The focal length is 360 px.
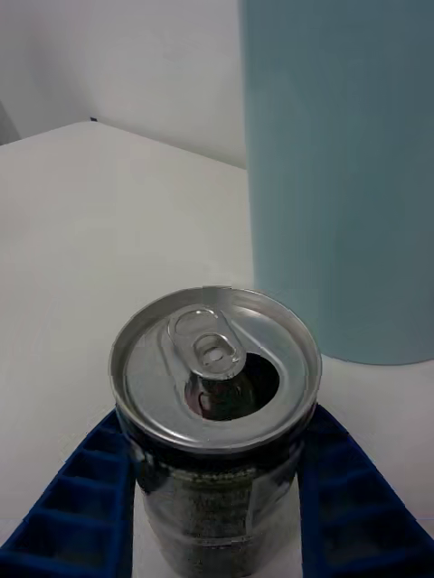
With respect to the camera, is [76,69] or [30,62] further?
[30,62]

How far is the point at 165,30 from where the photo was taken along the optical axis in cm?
42.2

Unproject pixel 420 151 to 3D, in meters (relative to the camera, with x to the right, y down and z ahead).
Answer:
(0.073, -0.050, 0.124)

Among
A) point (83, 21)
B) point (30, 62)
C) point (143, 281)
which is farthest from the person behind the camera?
point (30, 62)

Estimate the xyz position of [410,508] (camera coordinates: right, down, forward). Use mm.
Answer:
(84, 92, 148)

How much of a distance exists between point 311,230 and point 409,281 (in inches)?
1.96

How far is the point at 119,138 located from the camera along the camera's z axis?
56.7cm

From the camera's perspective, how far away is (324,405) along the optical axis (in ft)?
0.616

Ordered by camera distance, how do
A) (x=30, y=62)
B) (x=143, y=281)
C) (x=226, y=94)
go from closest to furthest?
(x=143, y=281)
(x=226, y=94)
(x=30, y=62)

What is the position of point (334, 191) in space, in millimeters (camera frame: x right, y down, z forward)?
(51, -42, 147)

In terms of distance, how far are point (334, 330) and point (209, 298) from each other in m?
0.108

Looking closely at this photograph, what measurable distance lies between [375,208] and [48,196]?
1.290 feet

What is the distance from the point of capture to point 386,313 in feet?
0.579

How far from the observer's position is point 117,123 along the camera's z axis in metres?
0.615

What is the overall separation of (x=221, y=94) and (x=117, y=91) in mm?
248

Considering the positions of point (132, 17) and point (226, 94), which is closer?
point (226, 94)

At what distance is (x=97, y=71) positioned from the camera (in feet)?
1.920

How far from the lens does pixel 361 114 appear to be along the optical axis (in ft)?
0.404

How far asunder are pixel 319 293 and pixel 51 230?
28.8cm

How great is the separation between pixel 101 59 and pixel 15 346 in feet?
1.685

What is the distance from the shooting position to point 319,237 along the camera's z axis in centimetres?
16.6

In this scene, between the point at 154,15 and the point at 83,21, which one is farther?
the point at 83,21

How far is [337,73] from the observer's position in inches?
4.69
